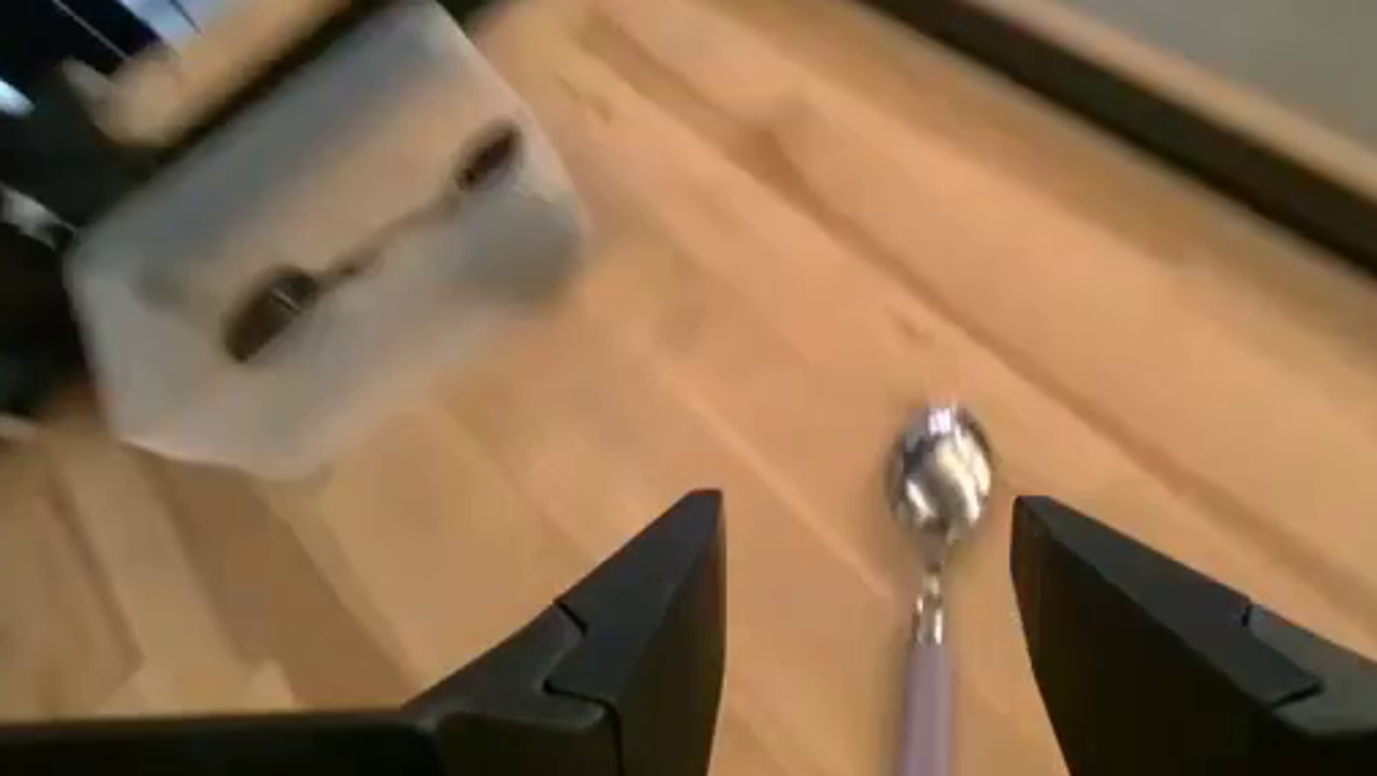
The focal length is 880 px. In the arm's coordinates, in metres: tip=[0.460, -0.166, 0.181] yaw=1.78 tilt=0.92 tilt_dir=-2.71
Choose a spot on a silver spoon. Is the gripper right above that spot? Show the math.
Silver spoon: pixel (940, 458)
Where the gripper would land: (1014, 736)
Offset right in the picture ~ -0.014 m
Offset up in the picture ~ 0.087 m
Picture right, in the arm's axes = (cos(yaw), sin(yaw)) = (cos(1.78), sin(1.78)) = (-0.208, 0.978)
Picture up, in the arm's axes = (-sin(yaw), cos(yaw)) = (-0.978, -0.208)
Move = offset right * picture right + offset up * picture up = -0.014 * (-0.208, 0.978) + 0.087 * (-0.978, -0.208) = (-0.082, -0.032) m
New position = tip + move = (0.460, -0.166) + (-0.082, -0.032) = (0.378, -0.198) m
Distance to move = sqrt((-0.082)**2 + (-0.032)**2) = 0.088 m
Lined up (within 0.02 m)? 0.088 >= 0.02, so no
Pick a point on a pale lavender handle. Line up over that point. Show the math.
Pale lavender handle: pixel (929, 720)
Where the gripper would land: (1014, 736)
Offset right in the picture ~ -0.024 m
Offset up in the picture ~ 0.005 m
Picture right, in the arm's axes = (cos(yaw), sin(yaw)) = (cos(1.78), sin(1.78)) = (-0.208, 0.978)
Picture up, in the arm's axes = (-sin(yaw), cos(yaw)) = (-0.978, -0.208)
Move = offset right * picture right + offset up * picture up = -0.024 * (-0.208, 0.978) + 0.005 * (-0.978, -0.208) = (0.000, -0.025) m
New position = tip + move = (0.460, -0.166) + (0.000, -0.025) = (0.460, -0.191) m
Distance to move = sqrt(0.000**2 + (-0.025)**2) = 0.025 m
Lined up before the move (within 0.02 m)? 0.025 >= 0.02, so no
